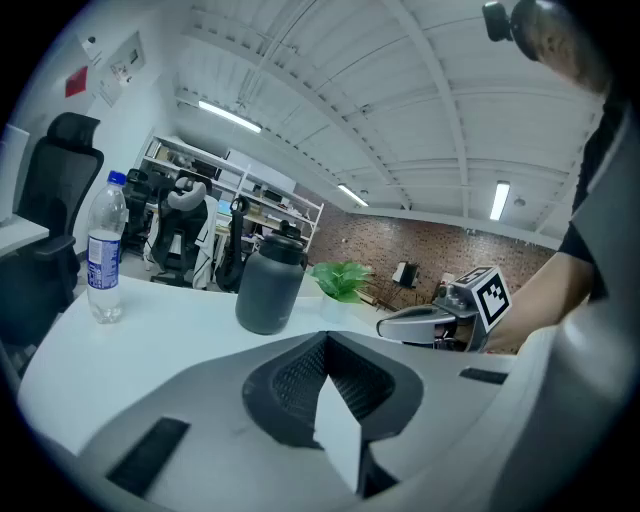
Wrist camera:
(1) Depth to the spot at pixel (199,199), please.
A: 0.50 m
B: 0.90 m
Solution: B
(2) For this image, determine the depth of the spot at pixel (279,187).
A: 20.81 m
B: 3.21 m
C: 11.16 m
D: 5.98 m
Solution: B
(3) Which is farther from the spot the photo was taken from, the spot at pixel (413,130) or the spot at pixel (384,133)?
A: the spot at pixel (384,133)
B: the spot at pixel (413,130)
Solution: A
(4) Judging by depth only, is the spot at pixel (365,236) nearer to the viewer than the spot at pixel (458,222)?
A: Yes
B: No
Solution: B
